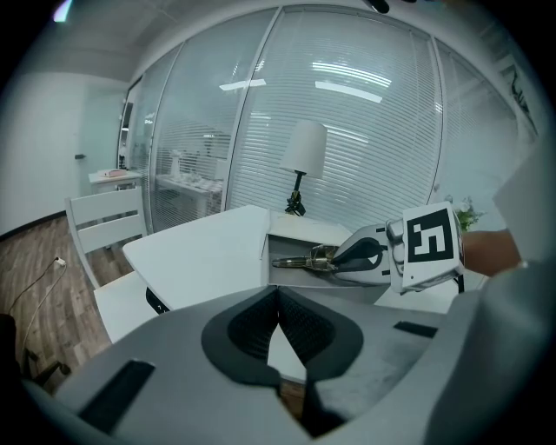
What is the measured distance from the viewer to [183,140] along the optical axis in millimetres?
791

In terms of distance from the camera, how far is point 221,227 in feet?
1.270

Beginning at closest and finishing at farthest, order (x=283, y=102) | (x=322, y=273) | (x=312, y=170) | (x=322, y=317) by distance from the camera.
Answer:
(x=322, y=317)
(x=322, y=273)
(x=312, y=170)
(x=283, y=102)

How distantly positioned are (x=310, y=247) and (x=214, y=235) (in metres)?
0.251

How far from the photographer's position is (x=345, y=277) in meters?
0.192

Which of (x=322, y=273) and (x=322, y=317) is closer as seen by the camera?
(x=322, y=317)

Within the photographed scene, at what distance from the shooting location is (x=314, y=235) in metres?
0.290

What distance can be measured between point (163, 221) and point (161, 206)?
160mm

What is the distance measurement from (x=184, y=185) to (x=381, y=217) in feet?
4.363

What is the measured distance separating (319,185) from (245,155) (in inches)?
17.20

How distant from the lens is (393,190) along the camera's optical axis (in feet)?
1.623

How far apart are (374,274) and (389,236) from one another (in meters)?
0.058

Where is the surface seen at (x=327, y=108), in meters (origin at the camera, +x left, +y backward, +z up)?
(-0.235, -0.492, 0.544)

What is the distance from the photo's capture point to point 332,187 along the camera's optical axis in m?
0.589

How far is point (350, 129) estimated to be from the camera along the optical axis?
49.1 centimetres

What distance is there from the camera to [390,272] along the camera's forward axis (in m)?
0.134

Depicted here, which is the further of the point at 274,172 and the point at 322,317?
the point at 274,172

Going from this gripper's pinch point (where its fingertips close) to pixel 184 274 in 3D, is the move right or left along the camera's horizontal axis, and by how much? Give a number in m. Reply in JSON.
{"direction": "left", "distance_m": 0.170}

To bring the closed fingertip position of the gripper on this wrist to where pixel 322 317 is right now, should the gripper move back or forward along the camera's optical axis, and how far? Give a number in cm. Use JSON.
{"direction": "back", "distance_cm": 4.8}

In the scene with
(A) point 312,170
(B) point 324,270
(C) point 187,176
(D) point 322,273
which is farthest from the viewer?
(C) point 187,176

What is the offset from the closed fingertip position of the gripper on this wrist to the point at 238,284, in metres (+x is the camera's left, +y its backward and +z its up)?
(0.076, -0.097, -0.055)

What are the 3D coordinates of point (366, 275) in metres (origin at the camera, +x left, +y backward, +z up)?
(-0.130, -0.164, -0.081)

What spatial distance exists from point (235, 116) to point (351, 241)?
83.2 cm

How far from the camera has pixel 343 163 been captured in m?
0.546

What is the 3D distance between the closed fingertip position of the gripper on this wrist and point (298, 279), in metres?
0.131

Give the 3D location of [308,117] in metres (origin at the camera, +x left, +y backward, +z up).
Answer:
(-0.150, -0.532, 0.505)

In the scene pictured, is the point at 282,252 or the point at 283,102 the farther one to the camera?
the point at 283,102
